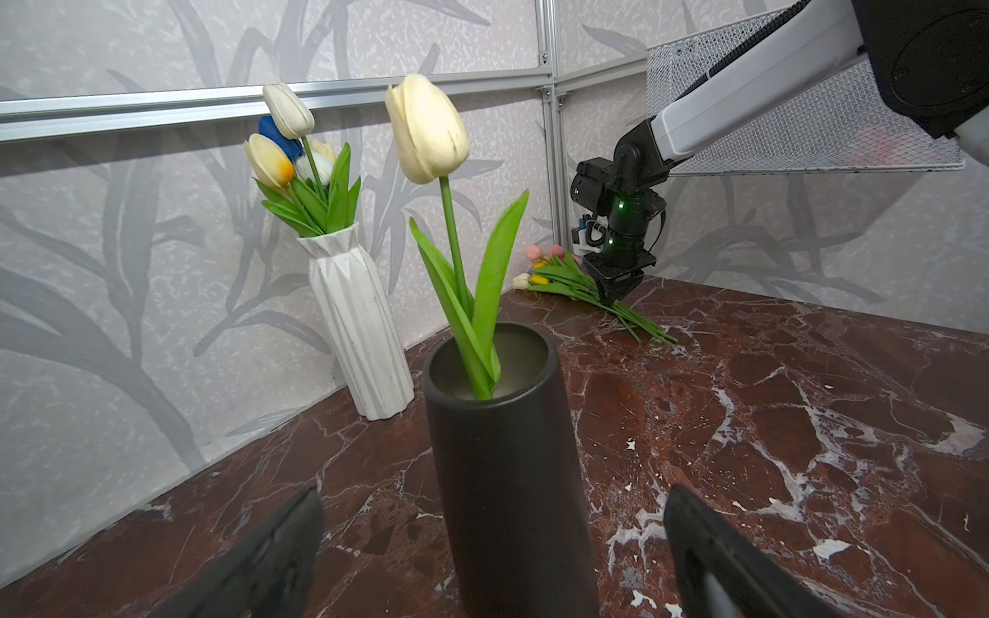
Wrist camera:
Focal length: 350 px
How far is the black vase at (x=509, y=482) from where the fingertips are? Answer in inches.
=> 2.7in
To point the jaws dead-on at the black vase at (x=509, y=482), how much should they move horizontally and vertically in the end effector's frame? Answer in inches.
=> right 0.3in, then down 1.9in
